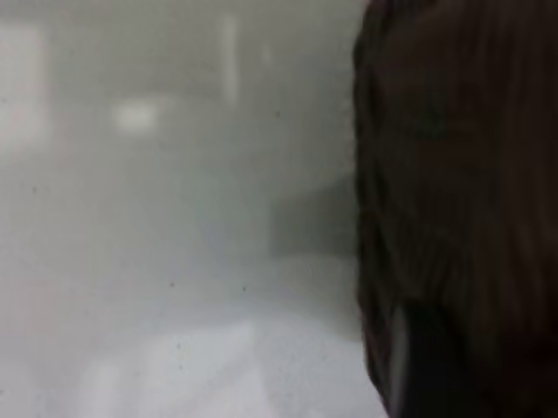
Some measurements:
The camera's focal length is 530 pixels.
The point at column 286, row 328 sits 20.1 cm from the camera.
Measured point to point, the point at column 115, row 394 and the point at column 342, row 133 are 11.9 cm apart.
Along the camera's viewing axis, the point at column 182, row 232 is 17.7 cm out.
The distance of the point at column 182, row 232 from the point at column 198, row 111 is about 4.0 cm.
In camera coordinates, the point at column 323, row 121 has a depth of 18.4 cm.
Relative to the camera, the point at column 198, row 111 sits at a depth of 16.8 cm.
